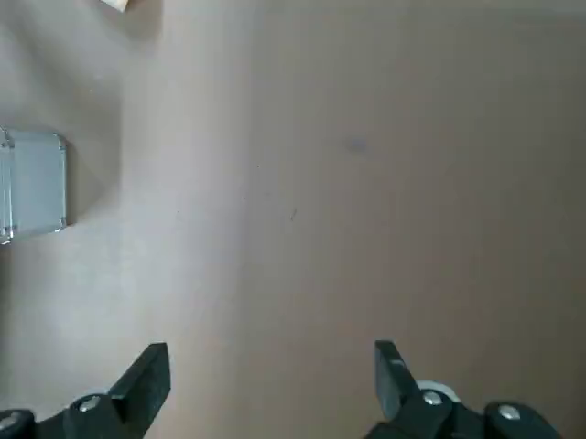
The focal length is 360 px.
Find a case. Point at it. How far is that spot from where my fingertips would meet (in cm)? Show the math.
Where the fingertips would meet: at (274, 345), depth ≈ 15.6 cm
Case: at (33, 164), depth ≈ 52.2 cm
Forward = object depth − fingertip depth = 52.2 − 15.6 = 36.6 cm
Right of the fingertips ≈ -37.9 cm
Down from the fingertips ≈ -13.9 cm
Total distance = √(forward² + right² + down²) = √(36.6² + (-37.9)² + (-13.9)²) = 54.5 cm
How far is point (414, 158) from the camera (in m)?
0.56
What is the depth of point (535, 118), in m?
0.53
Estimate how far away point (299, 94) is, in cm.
55.3
